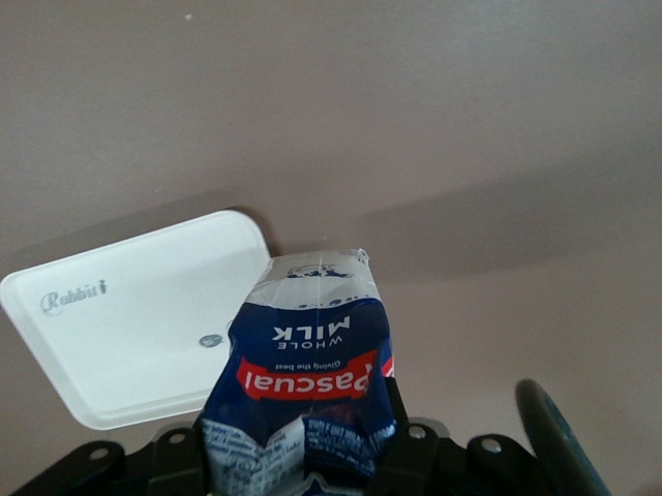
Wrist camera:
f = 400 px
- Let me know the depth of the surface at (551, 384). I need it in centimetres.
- 45.0 centimetres
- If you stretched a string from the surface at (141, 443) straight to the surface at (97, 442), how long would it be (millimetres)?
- 481 millimetres
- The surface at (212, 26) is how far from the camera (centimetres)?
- 34.3 centimetres
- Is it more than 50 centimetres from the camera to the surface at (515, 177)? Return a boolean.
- false
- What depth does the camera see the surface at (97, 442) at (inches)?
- 4.3 inches
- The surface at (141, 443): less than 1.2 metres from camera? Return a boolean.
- true
